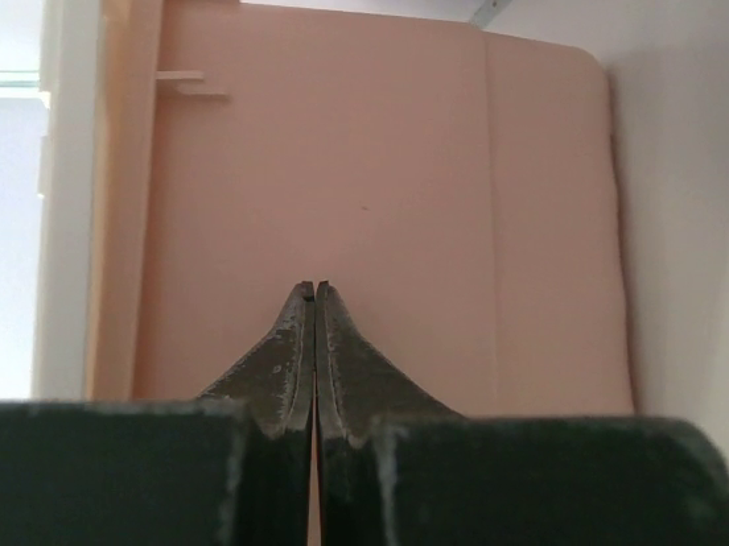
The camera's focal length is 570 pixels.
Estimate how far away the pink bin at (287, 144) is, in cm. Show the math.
Actual span: about 15.3 cm
Edges: (42, 166), (615, 189)
Span in the image = sqrt((615 - 42)^2 + (189 - 166)^2) = 573 px
Distance = focal length * actual span / span in the image = 570 * 15.3 / 573 = 15.2 cm
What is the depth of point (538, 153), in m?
0.16
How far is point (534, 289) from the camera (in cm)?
15.1
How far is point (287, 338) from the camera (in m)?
0.10
